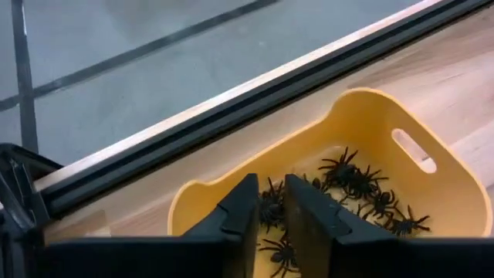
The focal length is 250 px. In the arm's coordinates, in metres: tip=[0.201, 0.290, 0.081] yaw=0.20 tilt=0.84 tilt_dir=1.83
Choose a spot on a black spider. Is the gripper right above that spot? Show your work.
Black spider: at (270, 214)
Spot straight below the gripper: (271, 218)
Gap right in the image ≈ -0.001 m
Gap up in the image ≈ 0.002 m
Image right, in the arm's axes = (cos(yaw), sin(yaw)) = (cos(0.20), sin(0.20)) = (0.980, 0.199)
Image up, in the arm's axes = (-sin(yaw), cos(yaw)) = (-0.199, 0.980)
Move = gap right × image right + gap up × image up = -0.001 × (0.980, 0.199) + 0.002 × (-0.199, 0.980) = (-0.001, 0.002) m
Goal = tip + move = (0.201, 0.290) + (-0.001, 0.002) = (0.200, 0.292) m
Distance to move = √((-0.001)² + 0.002²) = 0.002 m
Lined up (within 0.02 m)? 0.002 < 0.02, so yes
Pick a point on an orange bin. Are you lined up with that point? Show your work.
Orange bin: at (370, 116)
Spot straight below the gripper: (271, 218)
Gap right in the image ≈ 0.069 m
Gap up in the image ≈ 0.057 m
Image right, in the arm's axes = (cos(yaw), sin(yaw)) = (cos(0.20), sin(0.20)) = (0.980, 0.199)
Image up, in the arm's axes = (-sin(yaw), cos(yaw)) = (-0.199, 0.980)
Move = gap right × image right + gap up × image up = 0.069 × (0.980, 0.199) + 0.057 × (-0.199, 0.980) = (0.056, 0.070) m
Goal = tip + move = (0.201, 0.290) + (0.056, 0.070) = (0.257, 0.360) m
Distance to move = √(0.056² + 0.070²) = 0.090 m
Lined up (within 0.02 m)? 0.090 ≥ 0.02, so no
